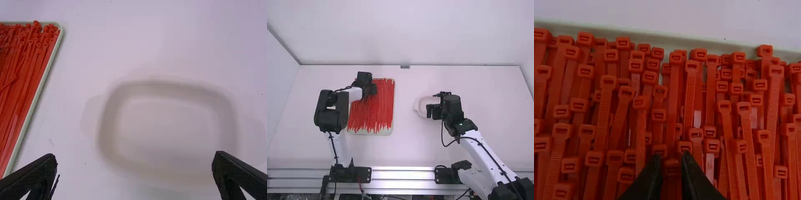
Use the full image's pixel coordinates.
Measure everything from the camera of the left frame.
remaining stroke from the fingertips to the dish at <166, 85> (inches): 6.6
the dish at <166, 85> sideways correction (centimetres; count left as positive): -4.9
